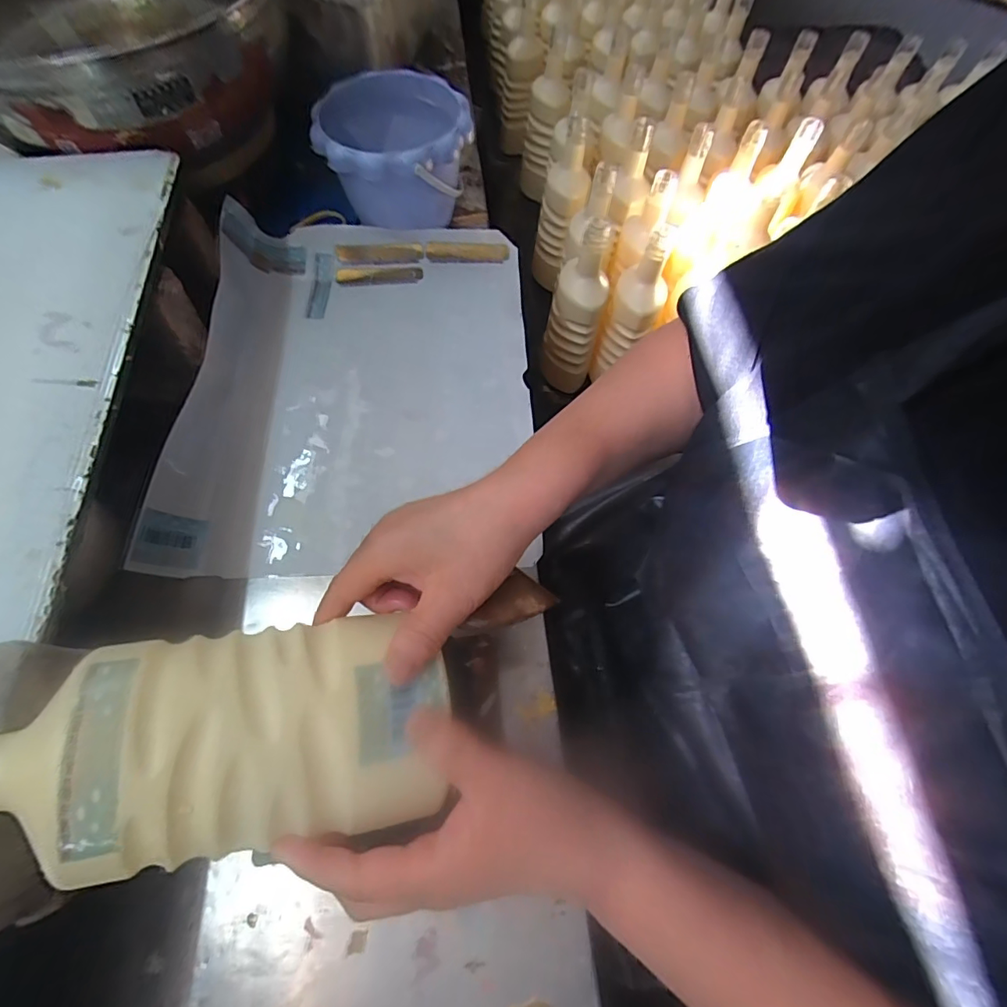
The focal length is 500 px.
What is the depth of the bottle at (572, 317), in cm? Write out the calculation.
Edges: (601, 218), (557, 390)
Real span ≈ 24.1 cm
Apparent span = sqrt((601 - 557)^2 + (390 - 218)^2) = 178 px
Depth = focal length * real span / apparent span = 500 * 24.1 / 178 = 67.7 cm
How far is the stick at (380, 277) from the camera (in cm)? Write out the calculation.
Edges: (335, 277), (423, 274)
Real span ≈ 9.7 cm
Apparent span = sqrt((423 - 335)^2 + (277 - 274)^2) = 88 px
Depth = focal length * real span / apparent span = 500 * 9.7 / 88 = 55.1 cm
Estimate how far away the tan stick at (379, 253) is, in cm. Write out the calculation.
Edges: (336, 255), (423, 253)
Real span ≈ 9.3 cm
Apparent span = sqrt((423 - 336)^2 + (255 - 253)^2) = 87 px
Depth = focal length * real span / apparent span = 500 * 9.3 / 87 = 53.4 cm
